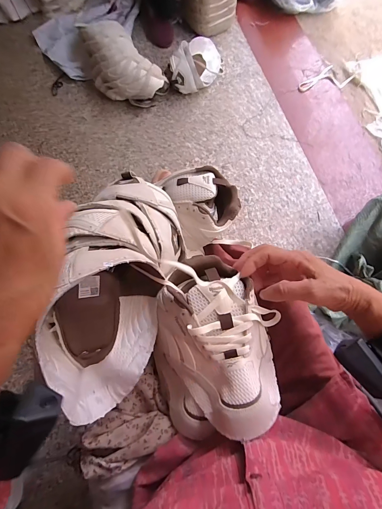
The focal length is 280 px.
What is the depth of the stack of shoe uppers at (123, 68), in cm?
95.7
